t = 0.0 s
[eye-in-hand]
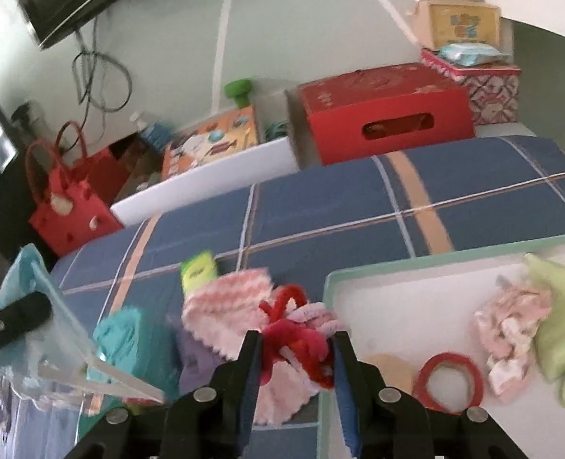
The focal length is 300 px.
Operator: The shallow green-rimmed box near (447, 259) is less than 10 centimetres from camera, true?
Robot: No.
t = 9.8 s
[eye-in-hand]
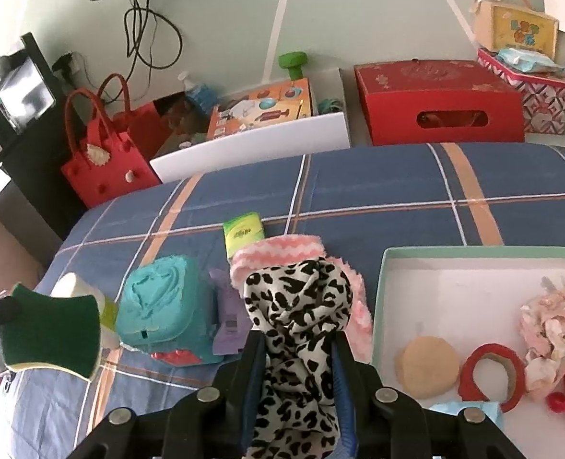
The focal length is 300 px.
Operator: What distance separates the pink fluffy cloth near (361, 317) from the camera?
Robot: Approx. 21.2 centimetres.
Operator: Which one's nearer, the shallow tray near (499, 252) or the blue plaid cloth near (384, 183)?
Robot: The shallow tray.
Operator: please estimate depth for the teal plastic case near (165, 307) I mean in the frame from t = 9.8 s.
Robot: Approx. 21.5 centimetres.
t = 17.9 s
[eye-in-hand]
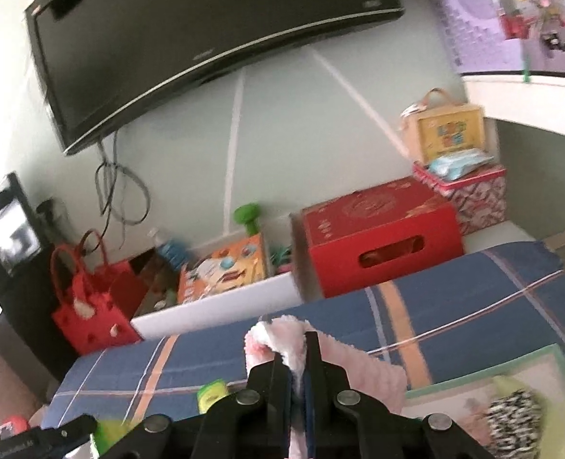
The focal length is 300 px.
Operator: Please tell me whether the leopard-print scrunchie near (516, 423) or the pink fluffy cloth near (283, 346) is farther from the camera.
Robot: The leopard-print scrunchie.
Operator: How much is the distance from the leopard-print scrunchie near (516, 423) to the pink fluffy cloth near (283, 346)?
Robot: Approx. 23.2 centimetres.
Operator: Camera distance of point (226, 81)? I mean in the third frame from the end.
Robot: Approx. 69.8 centimetres.
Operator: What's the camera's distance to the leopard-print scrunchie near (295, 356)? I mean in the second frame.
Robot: Approx. 10.2 centimetres.
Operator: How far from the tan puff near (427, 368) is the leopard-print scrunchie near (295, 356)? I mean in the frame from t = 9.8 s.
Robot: Approx. 14.1 centimetres.
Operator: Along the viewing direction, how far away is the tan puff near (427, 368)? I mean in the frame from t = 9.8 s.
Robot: Approx. 18.2 centimetres.
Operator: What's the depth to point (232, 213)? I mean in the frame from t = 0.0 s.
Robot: Approx. 44.4 centimetres.
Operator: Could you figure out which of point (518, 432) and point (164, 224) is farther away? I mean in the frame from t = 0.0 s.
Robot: Point (164, 224).
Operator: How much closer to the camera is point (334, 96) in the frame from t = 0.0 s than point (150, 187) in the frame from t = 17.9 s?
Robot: 26.2 centimetres.
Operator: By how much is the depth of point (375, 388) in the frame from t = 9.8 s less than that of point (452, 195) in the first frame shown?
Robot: 25.0 centimetres.
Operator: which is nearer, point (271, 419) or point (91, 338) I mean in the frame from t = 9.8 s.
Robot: Point (271, 419).
